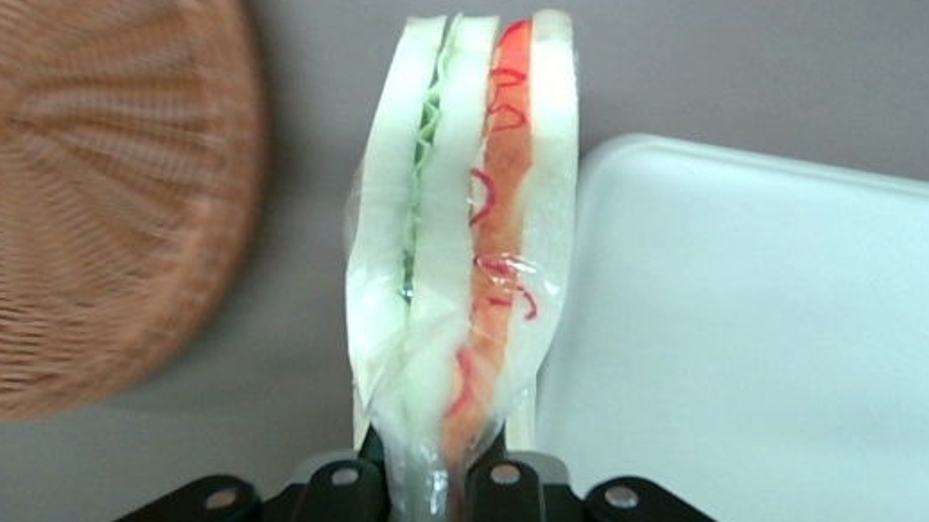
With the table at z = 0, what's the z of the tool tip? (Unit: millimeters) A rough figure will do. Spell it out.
One hundred ninety-four millimetres.
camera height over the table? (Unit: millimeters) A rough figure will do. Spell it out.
Three hundred forty-one millimetres.
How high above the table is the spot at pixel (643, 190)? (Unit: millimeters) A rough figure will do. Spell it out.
Zero millimetres.
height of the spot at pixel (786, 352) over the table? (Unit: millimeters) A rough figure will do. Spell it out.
Zero millimetres.
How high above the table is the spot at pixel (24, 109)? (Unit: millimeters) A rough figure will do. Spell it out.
Fifteen millimetres.
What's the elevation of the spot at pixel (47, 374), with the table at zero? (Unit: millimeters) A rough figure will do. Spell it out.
Forty-five millimetres.
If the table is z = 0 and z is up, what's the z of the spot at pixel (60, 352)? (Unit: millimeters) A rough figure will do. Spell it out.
Thirty-five millimetres.
